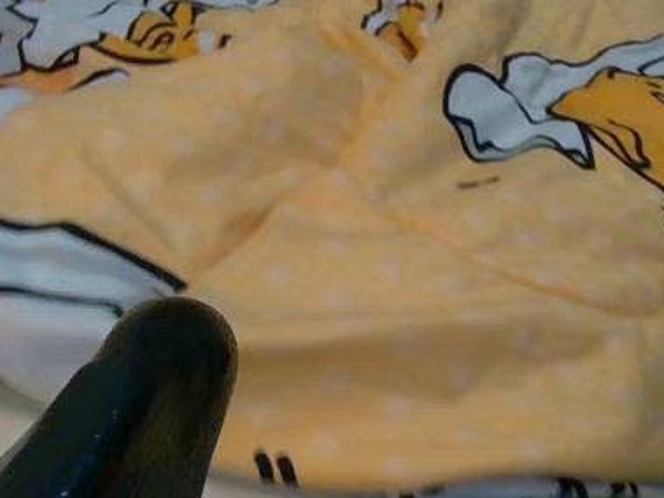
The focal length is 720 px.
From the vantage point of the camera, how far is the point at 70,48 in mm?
577

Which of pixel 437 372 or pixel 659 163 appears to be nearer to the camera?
pixel 437 372

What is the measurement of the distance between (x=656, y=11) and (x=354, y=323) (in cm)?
56.1

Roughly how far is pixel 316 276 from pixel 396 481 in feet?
0.302

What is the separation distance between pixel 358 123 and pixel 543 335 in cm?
16.8

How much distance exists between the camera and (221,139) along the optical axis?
35.7cm

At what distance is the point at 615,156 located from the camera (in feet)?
1.461

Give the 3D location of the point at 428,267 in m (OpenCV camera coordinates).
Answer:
(0.044, 0.009, 0.321)

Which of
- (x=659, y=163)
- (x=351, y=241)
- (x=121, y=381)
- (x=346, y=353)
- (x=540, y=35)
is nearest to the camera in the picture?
(x=121, y=381)

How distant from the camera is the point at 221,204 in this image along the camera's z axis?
0.340m

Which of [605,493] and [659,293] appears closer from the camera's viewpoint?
[605,493]

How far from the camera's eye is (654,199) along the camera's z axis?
42.8cm

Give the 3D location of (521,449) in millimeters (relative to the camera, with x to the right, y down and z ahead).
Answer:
(77, 82, 281)

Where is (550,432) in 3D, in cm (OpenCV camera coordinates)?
(9.2, 7.7, 29.1)

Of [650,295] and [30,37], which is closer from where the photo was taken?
[650,295]

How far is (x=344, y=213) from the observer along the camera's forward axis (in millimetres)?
349

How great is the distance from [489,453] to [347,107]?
0.217m

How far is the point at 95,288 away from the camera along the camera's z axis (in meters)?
0.280

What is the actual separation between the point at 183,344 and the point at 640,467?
28.3 centimetres

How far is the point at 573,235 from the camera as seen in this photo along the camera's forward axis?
1.227ft

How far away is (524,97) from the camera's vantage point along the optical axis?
0.495 meters

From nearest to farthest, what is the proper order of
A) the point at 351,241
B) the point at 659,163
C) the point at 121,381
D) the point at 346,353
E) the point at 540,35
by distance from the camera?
the point at 121,381 < the point at 346,353 < the point at 351,241 < the point at 659,163 < the point at 540,35

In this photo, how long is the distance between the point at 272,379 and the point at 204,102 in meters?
0.159
